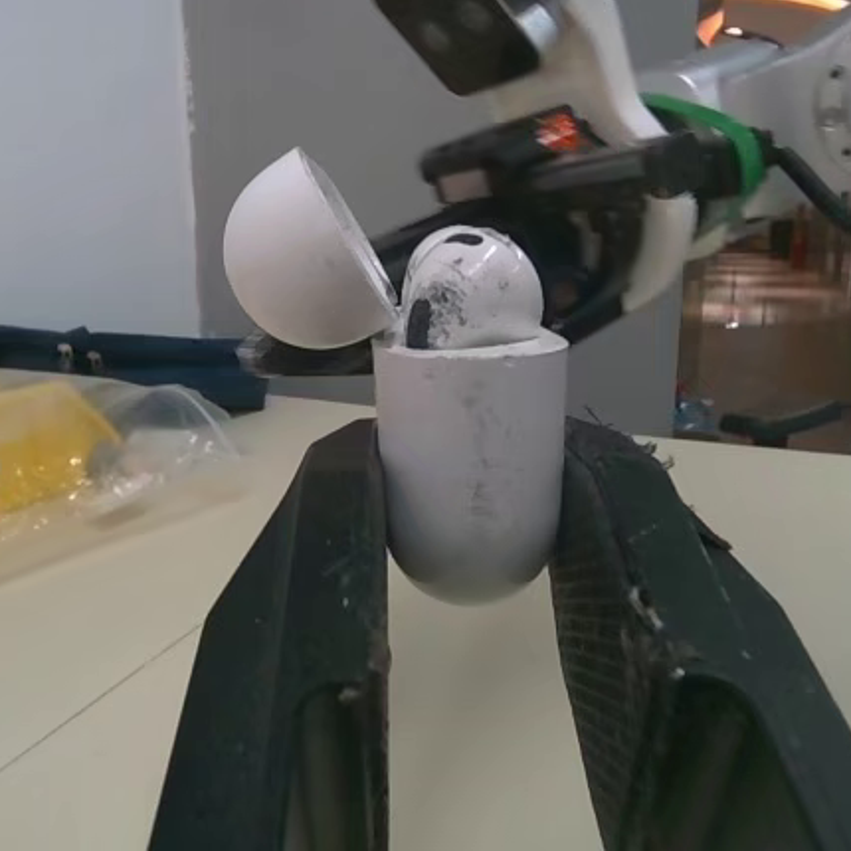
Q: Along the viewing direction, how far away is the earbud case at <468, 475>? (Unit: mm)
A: 78 millimeters.
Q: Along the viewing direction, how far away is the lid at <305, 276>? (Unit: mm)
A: 90 millimeters.
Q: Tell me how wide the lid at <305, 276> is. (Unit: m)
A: 0.017 meters.
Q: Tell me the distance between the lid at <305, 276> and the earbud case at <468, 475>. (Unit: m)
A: 0.031 meters.
